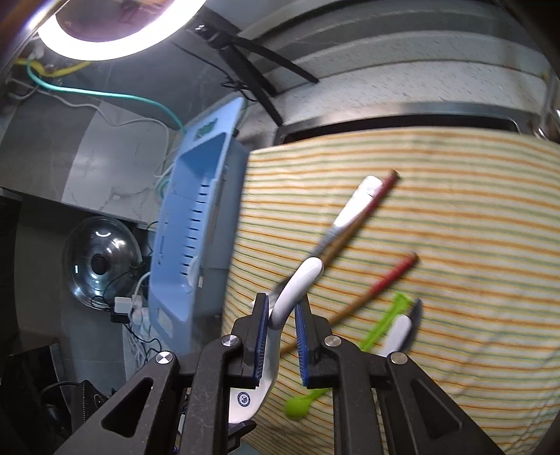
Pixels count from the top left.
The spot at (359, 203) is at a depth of 7.1 in.
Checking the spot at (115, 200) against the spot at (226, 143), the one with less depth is the spot at (226, 143).
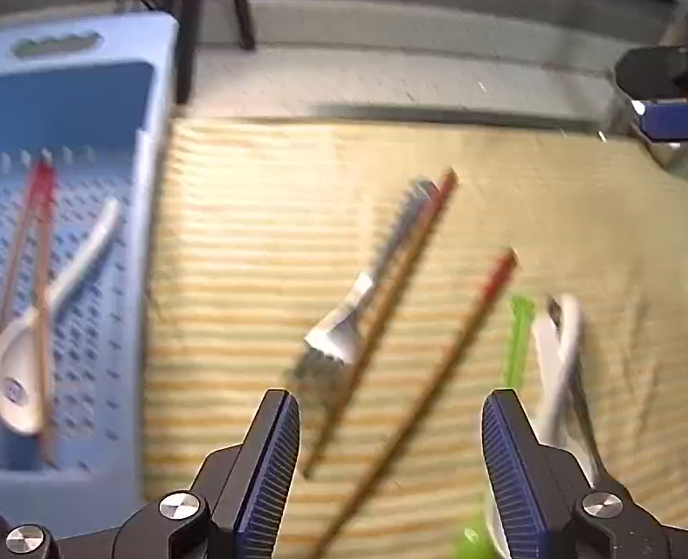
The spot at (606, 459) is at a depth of 10.0 in.
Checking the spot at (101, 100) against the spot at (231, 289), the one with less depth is the spot at (231, 289).
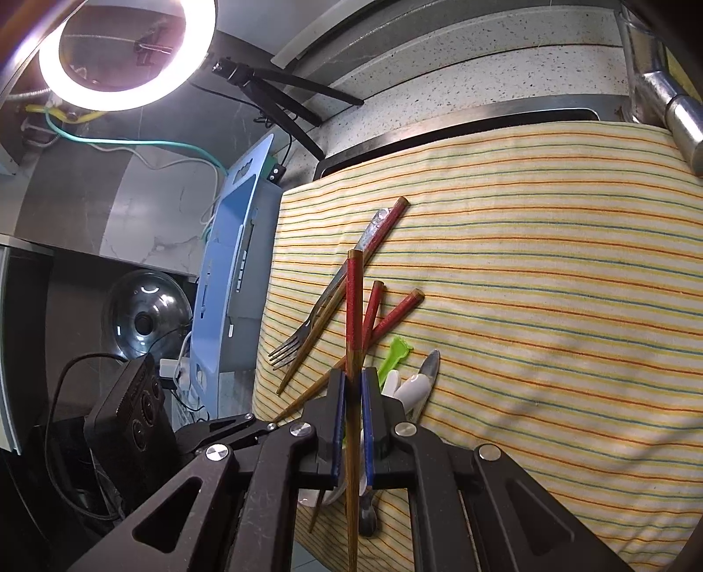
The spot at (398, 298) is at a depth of 7.2 in.
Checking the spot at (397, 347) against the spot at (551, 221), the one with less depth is the spot at (551, 221).
